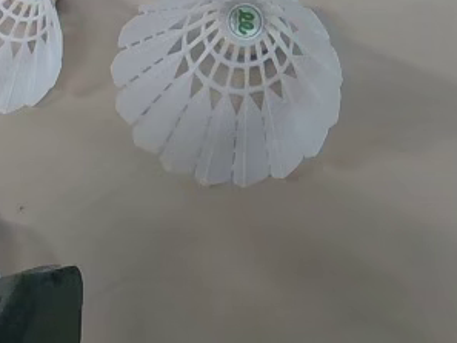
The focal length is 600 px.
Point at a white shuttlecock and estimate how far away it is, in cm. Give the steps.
Position in the image: (226, 71)
Endpoints: (116, 81), (340, 81)
Apparent size = 340 − 116 = 224 px
Real size ≈ 7.4 cm
Depth = focal length × real size / apparent size = 600 × 7.4 / 224 = 19.8 cm
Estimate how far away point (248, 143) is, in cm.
18.4
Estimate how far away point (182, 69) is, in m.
0.20
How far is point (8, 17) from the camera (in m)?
0.21
